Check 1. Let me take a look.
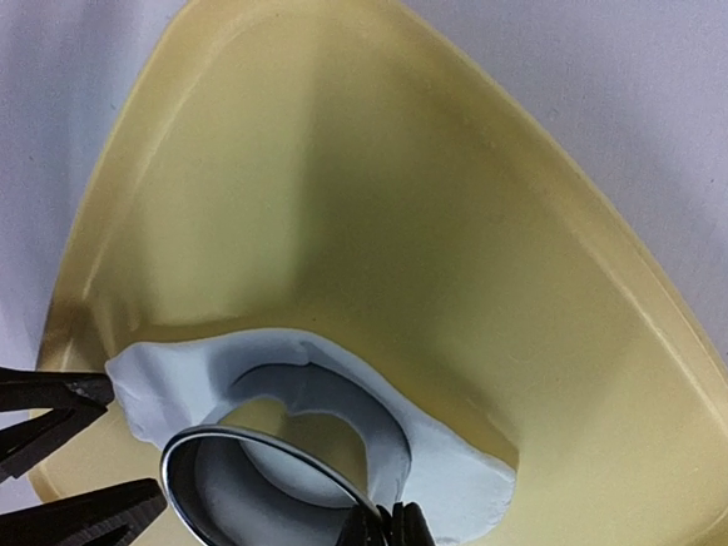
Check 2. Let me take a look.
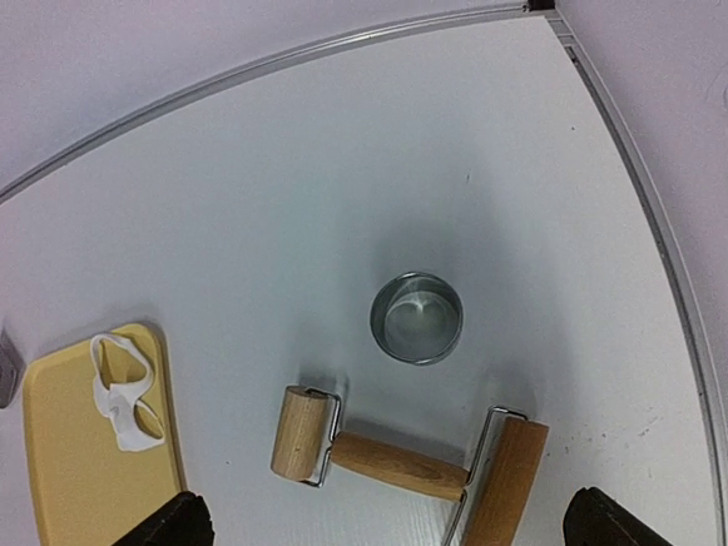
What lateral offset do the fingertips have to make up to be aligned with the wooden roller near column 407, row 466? Roughly 0.8 centimetres right.
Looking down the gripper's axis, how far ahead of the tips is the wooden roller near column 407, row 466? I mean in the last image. Estimated 12.3 centimetres.
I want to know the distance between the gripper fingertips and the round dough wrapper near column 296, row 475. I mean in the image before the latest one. That's about 3.9 centimetres.
